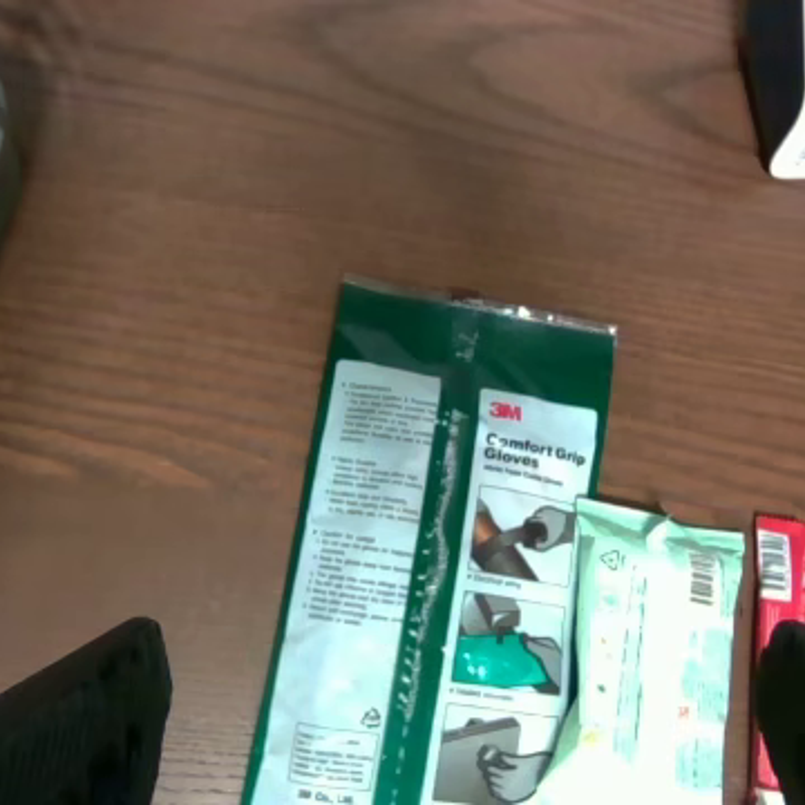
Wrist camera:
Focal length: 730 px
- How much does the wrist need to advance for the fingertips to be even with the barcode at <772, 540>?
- about 219 millimeters
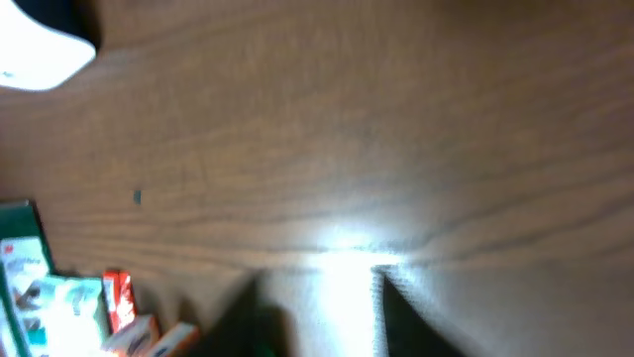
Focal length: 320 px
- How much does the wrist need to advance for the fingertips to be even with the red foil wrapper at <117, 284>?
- about 181 millimeters
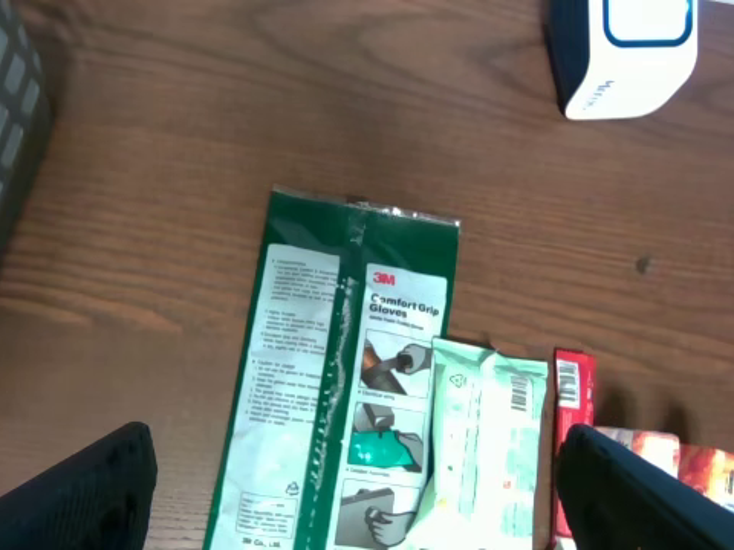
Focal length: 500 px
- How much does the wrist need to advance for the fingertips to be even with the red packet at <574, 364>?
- about 221 millimeters
